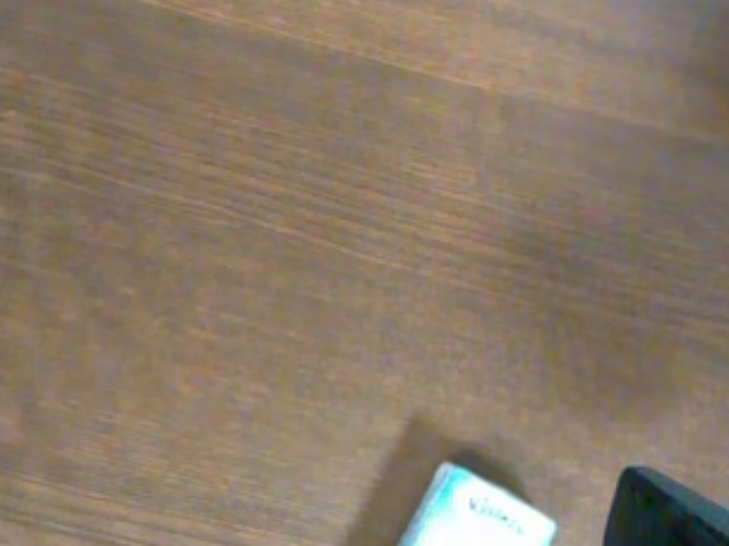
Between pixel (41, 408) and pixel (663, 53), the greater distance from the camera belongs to pixel (663, 53).
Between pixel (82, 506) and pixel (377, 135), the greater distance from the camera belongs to pixel (377, 135).
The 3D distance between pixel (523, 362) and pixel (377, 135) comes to 5.3 inches.
